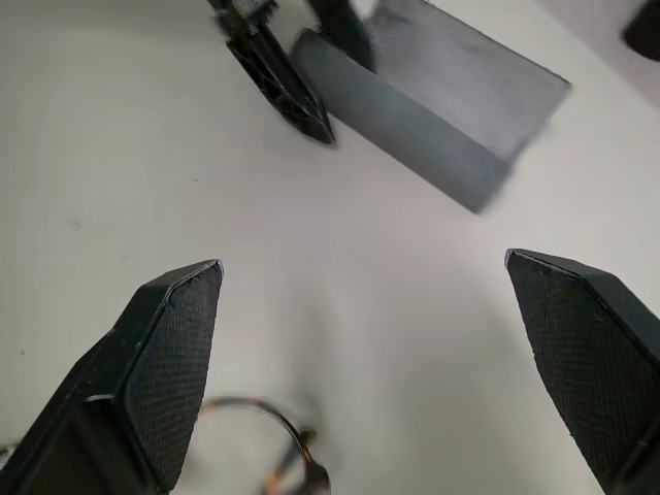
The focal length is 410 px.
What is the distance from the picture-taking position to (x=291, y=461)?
0.148 m

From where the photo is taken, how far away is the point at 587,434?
7.0cm

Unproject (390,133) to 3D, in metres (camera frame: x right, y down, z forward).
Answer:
(0.039, -0.068, 0.244)

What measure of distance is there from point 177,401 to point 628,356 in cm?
7.4

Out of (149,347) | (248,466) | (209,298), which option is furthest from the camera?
(248,466)

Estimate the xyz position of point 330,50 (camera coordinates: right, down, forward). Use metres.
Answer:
(0.004, -0.121, 0.249)

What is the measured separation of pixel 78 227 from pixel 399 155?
17.5 cm

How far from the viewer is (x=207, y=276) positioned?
91mm

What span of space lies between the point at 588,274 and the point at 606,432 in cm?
2.7

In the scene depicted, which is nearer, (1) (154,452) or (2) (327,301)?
(1) (154,452)

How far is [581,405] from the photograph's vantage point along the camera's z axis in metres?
0.072

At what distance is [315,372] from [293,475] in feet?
0.125

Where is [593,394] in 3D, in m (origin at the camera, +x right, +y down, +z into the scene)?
(0.046, 0.025, 0.069)

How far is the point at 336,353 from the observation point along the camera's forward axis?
17.3cm

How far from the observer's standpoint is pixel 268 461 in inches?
5.76

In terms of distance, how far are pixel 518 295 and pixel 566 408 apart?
0.093 ft

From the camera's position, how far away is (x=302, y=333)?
173 mm

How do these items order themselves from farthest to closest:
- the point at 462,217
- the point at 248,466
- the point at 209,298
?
the point at 462,217, the point at 248,466, the point at 209,298

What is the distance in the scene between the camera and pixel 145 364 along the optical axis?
6.2 centimetres

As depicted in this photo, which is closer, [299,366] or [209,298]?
[209,298]

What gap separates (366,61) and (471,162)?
91 millimetres

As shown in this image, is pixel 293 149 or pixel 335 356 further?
pixel 293 149

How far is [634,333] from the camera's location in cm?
6.2
